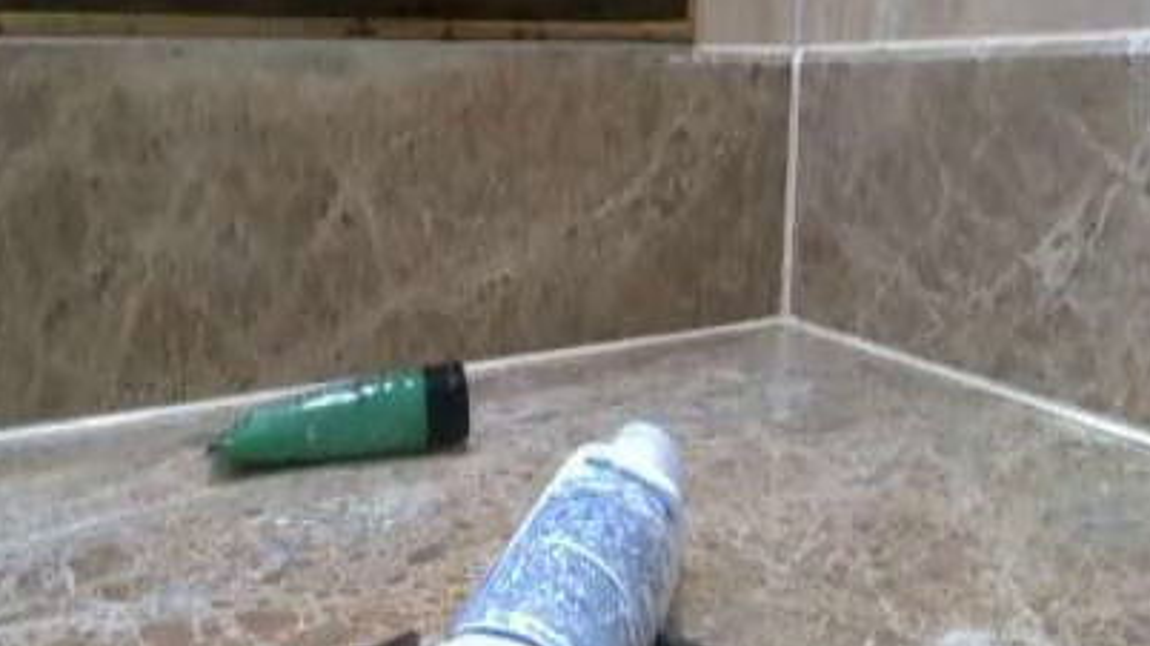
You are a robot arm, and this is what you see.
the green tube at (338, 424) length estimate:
10 cm
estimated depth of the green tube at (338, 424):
36 cm
